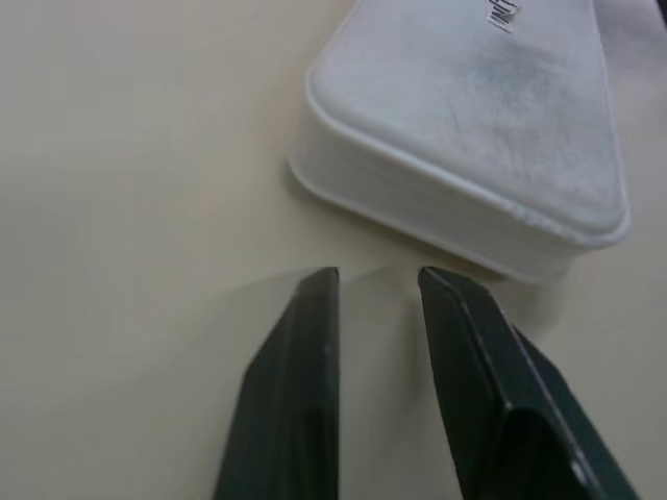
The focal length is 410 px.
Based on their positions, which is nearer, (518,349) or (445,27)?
(518,349)

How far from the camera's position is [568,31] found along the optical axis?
0.144 metres

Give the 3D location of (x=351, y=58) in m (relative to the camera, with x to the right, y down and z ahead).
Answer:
(0.005, -0.049, 0.104)

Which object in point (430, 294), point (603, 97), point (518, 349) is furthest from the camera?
point (603, 97)

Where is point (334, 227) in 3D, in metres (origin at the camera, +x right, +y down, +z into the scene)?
(0.000, -0.007, 0.115)

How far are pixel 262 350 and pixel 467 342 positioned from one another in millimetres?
34

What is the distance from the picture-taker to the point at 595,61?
0.137 m

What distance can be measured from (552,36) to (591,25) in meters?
0.030

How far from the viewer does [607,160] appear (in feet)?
0.355

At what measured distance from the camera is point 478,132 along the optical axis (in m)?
0.100

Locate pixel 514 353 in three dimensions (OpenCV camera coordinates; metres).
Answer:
(0.028, 0.016, 0.064)

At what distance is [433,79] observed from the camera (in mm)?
106

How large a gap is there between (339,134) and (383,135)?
1.0 centimetres

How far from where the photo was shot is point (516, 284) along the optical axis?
0.406 feet

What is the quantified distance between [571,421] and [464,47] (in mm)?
104

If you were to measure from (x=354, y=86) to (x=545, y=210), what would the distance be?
0.054 meters

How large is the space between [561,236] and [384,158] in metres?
0.046

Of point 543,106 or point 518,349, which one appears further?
point 543,106

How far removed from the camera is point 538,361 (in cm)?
6.3

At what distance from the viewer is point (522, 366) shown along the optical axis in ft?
0.203

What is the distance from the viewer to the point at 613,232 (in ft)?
0.322

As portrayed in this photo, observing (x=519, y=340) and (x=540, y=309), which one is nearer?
(x=519, y=340)

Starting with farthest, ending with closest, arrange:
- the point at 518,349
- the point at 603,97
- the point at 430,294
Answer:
the point at 603,97
the point at 430,294
the point at 518,349
